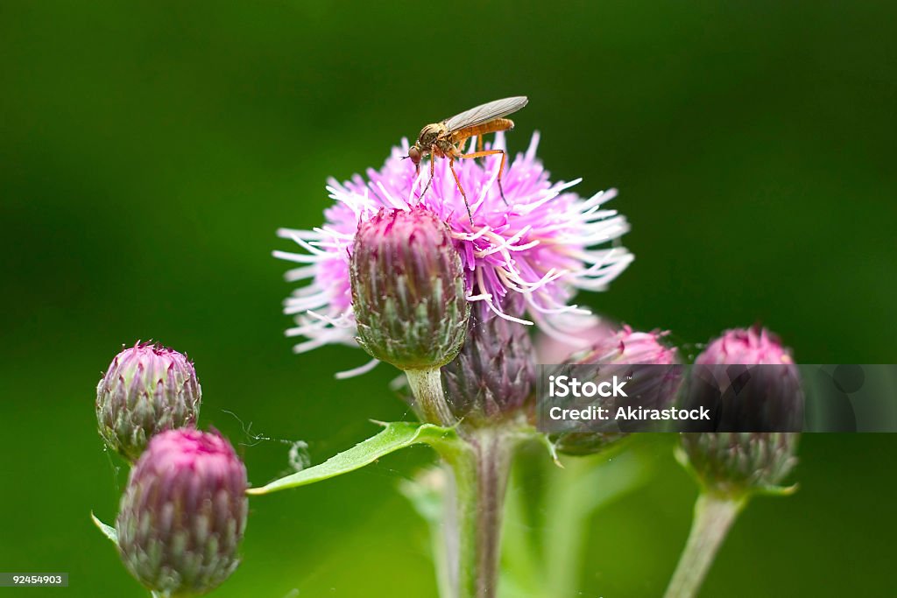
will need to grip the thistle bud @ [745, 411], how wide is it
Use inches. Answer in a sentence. The thistle bud @ [745, 411] has a width of 0.3in.
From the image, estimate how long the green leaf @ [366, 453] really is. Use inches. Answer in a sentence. At its longest, the green leaf @ [366, 453] measures roughly 0.5in.
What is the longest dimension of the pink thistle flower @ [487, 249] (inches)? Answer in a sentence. The longest side of the pink thistle flower @ [487, 249] is approximately 0.9in.
